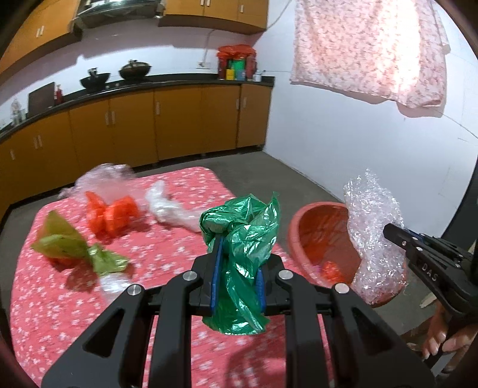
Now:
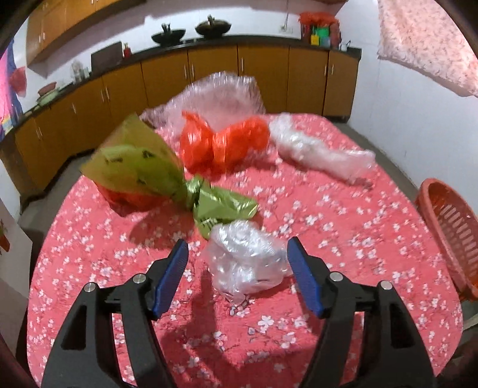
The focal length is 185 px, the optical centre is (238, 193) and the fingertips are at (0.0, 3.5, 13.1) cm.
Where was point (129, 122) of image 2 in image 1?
[50, 214]
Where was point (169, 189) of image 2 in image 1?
[80, 254]
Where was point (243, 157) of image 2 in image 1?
[128, 223]
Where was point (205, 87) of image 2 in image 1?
[95, 173]
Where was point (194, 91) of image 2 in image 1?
[89, 176]
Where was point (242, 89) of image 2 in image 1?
[116, 175]
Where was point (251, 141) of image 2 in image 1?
[128, 213]
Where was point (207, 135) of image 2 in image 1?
[100, 211]
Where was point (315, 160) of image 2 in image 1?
[175, 220]
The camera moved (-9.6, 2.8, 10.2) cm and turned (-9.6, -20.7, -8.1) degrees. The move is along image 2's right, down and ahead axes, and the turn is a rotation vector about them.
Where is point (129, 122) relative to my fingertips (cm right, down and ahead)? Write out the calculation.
Same point in image 1: (50, 214)
Lens distortion: too large to triangulate
Estimated depth ≈ 13.7 cm
Right of the camera ≈ -9.9 cm
Down from the camera ≈ -6.5 cm
From the fingertips = (right, down, depth) - fingertips = (-9.9, -6.5, 13.7) - (0.0, 3.5, 13.1) = (-9.9, -10.0, 0.6) cm
Between the fingers? no
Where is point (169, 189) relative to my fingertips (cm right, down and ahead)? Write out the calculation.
Same point in image 1: (80, 254)
Lens distortion: too large to triangulate
Estimated depth ≈ 17.6 cm
Right of the camera ≈ -6.9 cm
Down from the camera ≈ -0.4 cm
From the fingertips = (right, down, depth) - fingertips = (-6.9, -0.4, 17.6) - (0.0, 3.5, 13.1) = (-6.9, -3.9, 4.5) cm
Between the fingers? no
